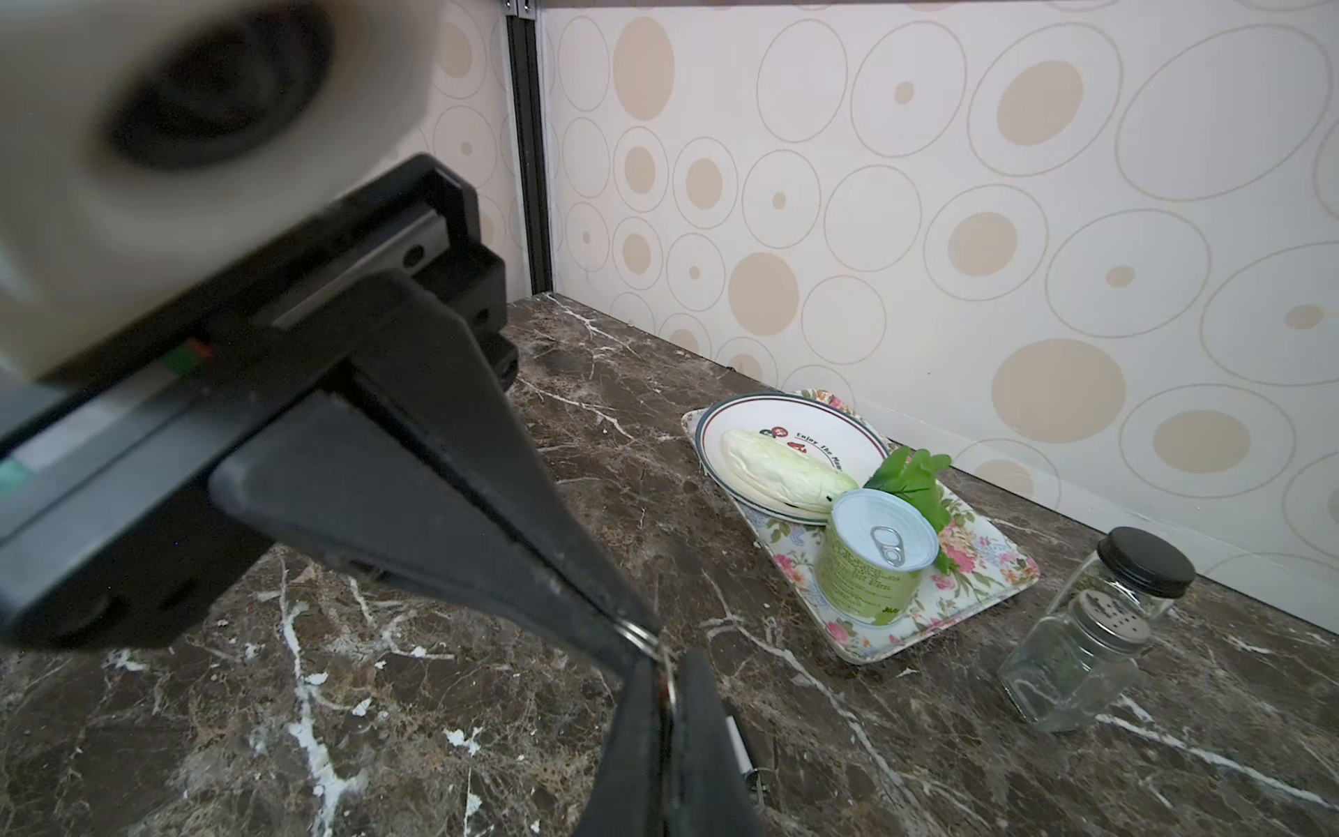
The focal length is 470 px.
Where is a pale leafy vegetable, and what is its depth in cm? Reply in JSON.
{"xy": [769, 466], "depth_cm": 42.2}
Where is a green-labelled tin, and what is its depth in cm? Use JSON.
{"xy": [881, 542], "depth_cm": 33.4}
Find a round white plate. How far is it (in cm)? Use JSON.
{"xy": [811, 425], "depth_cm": 53.4}
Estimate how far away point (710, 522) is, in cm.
42.6
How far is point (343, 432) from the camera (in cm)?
7.8
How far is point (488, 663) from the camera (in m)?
0.310
